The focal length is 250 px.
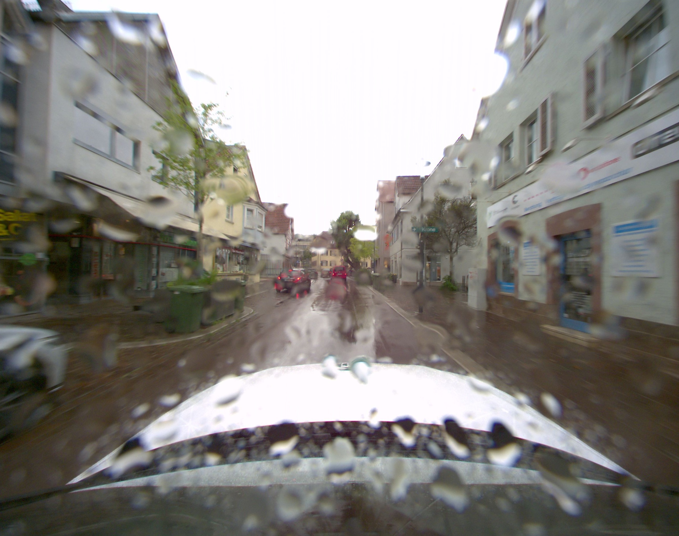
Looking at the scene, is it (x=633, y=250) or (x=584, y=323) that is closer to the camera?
(x=633, y=250)

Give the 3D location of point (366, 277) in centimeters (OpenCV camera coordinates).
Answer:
(215, 104, 2465)

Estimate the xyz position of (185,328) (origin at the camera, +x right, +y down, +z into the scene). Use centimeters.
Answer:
(-364, 140, 583)

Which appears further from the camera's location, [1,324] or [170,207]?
[170,207]

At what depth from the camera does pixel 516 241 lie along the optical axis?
7.20 metres

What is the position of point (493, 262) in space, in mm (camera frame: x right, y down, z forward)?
(5112, -128, 8720)

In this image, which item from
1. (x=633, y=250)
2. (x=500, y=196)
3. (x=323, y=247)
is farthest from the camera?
(x=323, y=247)

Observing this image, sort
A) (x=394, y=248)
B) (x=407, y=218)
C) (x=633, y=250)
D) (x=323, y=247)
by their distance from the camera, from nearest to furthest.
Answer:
(x=633, y=250)
(x=407, y=218)
(x=394, y=248)
(x=323, y=247)

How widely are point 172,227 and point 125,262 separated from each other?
4.08m

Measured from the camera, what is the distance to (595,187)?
4738mm

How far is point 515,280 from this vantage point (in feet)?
23.9

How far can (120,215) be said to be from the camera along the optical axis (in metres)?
8.74

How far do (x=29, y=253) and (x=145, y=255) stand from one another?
153 inches

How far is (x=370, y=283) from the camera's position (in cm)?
2313

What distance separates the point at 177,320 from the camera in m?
5.77

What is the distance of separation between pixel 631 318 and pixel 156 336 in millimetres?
8869

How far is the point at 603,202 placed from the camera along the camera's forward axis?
4599 millimetres

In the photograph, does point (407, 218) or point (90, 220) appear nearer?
point (90, 220)

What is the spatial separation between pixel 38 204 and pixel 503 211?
1372 cm

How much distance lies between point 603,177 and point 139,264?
1440cm

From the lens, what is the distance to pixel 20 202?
654 centimetres

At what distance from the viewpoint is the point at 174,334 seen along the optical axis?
5593 millimetres

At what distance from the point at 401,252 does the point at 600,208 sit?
1708cm
